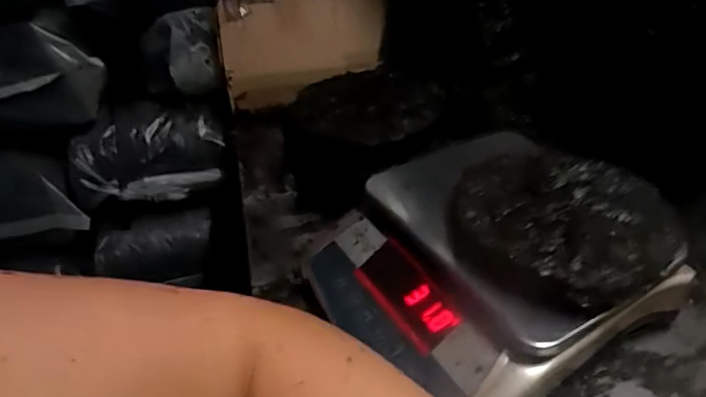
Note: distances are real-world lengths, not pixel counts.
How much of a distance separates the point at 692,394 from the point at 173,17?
0.926 meters

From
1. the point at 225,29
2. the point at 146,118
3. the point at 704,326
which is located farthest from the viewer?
the point at 146,118

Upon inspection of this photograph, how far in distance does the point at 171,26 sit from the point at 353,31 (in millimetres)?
309

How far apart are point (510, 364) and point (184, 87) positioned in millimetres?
793

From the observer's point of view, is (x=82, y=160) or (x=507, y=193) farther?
(x=82, y=160)

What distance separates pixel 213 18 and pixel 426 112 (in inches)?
18.45

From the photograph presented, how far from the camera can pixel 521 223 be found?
20.89 inches

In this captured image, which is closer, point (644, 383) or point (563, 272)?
point (563, 272)

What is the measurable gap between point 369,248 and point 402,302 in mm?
85

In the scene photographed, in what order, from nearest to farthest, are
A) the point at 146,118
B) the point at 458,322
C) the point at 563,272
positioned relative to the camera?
the point at 563,272 < the point at 458,322 < the point at 146,118

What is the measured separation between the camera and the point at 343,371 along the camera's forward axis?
26.7 cm

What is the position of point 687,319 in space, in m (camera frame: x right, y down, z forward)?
(0.370, 0.134, 0.609)

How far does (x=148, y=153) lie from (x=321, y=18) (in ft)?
1.329

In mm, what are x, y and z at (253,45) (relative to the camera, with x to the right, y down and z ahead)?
(-177, -272, 1018)

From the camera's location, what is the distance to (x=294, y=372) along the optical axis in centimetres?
26.2

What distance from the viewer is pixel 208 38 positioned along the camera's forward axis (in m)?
1.001

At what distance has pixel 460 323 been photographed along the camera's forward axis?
527 millimetres

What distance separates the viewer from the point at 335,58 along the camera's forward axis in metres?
1.059

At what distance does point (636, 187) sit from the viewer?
22.67 inches

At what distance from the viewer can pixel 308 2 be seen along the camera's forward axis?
96.2 cm

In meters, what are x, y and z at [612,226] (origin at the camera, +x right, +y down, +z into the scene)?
(0.247, 0.026, 0.528)

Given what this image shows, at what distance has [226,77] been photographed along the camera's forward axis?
99.0 centimetres

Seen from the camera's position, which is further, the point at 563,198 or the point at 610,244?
the point at 563,198
